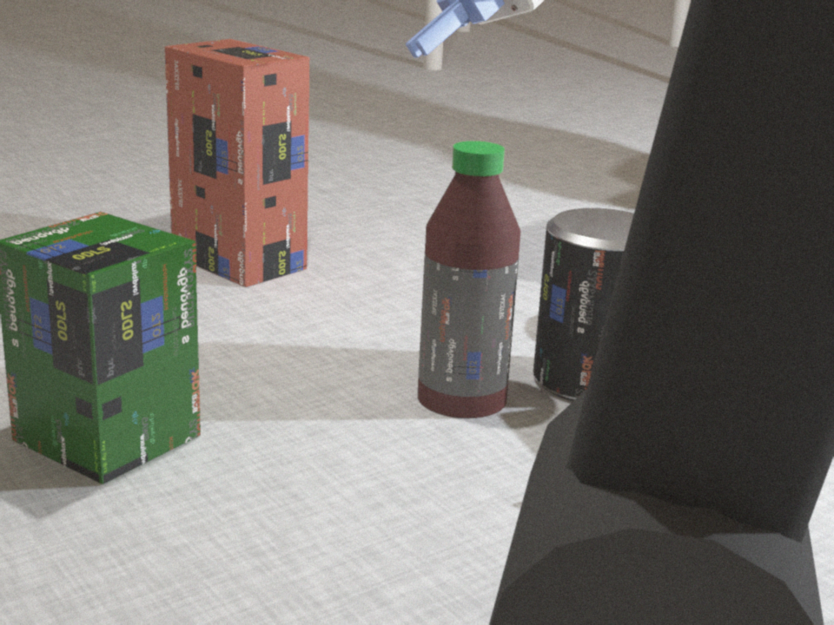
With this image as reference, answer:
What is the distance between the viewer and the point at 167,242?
63.7 cm

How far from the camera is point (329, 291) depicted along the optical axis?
912mm

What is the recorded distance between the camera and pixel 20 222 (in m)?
1.029

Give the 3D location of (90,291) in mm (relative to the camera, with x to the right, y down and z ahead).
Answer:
(-163, -11, 591)

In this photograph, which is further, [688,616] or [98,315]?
[98,315]

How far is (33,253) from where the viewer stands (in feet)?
2.009

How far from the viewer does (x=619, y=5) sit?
254.4cm

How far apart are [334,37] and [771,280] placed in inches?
69.04

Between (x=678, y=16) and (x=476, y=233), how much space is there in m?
1.505

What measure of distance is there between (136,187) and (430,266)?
1.728 feet

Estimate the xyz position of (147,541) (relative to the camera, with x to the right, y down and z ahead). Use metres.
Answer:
(-0.134, 0.113, 0.587)

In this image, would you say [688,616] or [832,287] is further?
[688,616]

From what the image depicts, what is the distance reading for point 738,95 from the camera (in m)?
0.306

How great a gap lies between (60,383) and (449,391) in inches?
8.99

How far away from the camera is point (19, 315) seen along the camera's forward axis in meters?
0.633

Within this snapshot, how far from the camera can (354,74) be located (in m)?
1.710

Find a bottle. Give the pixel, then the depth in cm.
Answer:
[469,289], 69.2 cm

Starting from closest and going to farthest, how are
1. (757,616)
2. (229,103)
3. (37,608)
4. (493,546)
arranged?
1. (757,616)
2. (37,608)
3. (493,546)
4. (229,103)
